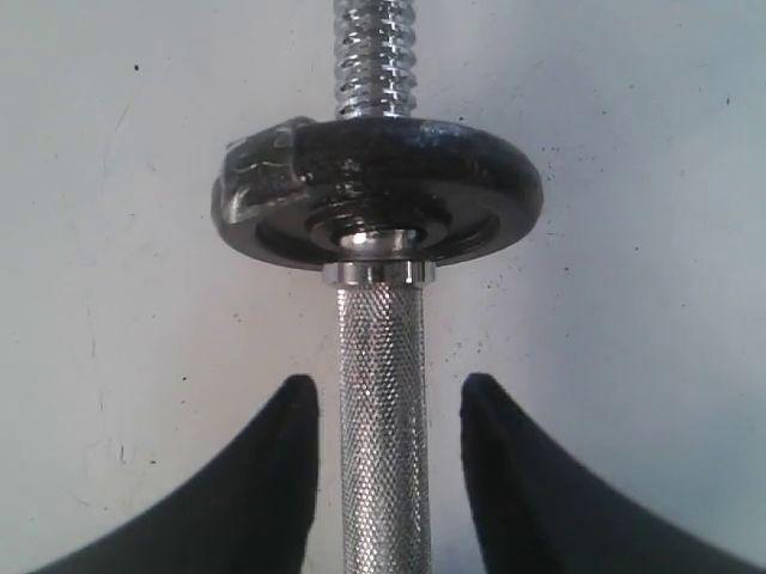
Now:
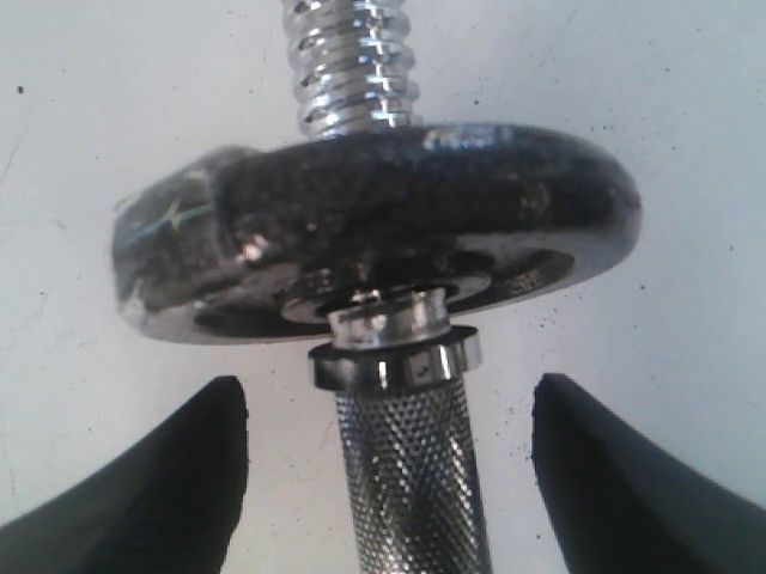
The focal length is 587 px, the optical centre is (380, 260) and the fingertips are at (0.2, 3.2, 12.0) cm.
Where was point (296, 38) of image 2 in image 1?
[341, 59]
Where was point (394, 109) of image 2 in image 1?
[398, 111]
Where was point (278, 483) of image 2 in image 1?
[283, 374]
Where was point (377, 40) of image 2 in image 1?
[393, 66]
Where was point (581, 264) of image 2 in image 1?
[504, 226]
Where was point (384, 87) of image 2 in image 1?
[394, 97]
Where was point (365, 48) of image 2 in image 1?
[385, 71]
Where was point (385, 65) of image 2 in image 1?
[396, 83]
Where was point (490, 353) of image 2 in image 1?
[449, 301]
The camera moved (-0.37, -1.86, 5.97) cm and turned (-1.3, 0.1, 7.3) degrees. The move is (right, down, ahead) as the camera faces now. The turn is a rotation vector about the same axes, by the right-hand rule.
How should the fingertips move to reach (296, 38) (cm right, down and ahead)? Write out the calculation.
In image 1: (341, 59)
Lens distortion: small
Without the rotation = (341, 59) rotated by (1.3, -0.1, -7.3) degrees = (313, 51)
Parallax in x = 313 − 296 = 17 px
Pixels from centre = 313 − 380 = -67 px
Depth = (focal length × move right − pixels from centre × move ahead) ÷ parallax = (587 × (-0.37) − (-67) × 5.97) ÷ 17 = (-217.19 − (-399.99)) ÷ 17 = 182.8 ÷ 17 = 10.8 cm
Right of the camera = (x − centre x) × depth ÷ focal length = (296 − 380) × 10.8 ÷ 587 = -1.5 cm
Down from the camera = (y − centre y) × depth ÷ focal length = (38 − 260) × 10.8 ÷ 587 = -4.1 cm
From the fingertips = (right, down, depth) − fingertips = (-1.5, -4.1, 10.8) − (0.2, 3.2, 12.0) = (-1.7, -7.3, -1.2) cm
If I closed now, would that point be between the fingertips? no
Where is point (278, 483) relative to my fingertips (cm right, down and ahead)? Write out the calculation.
In image 1: (283, 374)
Lens distortion: small
Without the rotation = (283, 374) rotated by (1.3, -0.1, -7.3) degrees = (297, 372)
Parallax in y = 372 − 483 = -111 px
Pixels from centre = 372 − 260 = 112 px
Depth = (focal length × move down − pixels from centre × move ahead) ÷ parallax = (587 × (-1.86) − 112 × 5.97) ÷ (-111) = (-1091.82 − 668.64) ÷ (-111) = -1760.46 ÷ (-111) = 15.9 cm
Right of the camera = (x − centre x) × depth ÷ focal length = (278 − 380) × 15.9 ÷ 587 = -2.8 cm
Down from the camera = (y − centre y) × depth ÷ focal length = (483 − 260) × 15.9 ÷ 587 = 6.0 cm
From the fingertips = (right, down, depth) − fingertips = (-2.8, 6.0, 15.9) − (0.2, 3.2, 12.0) = (-3.0, 2.8, 3.9) cm
If I closed now, would that point be between the fingertips? no
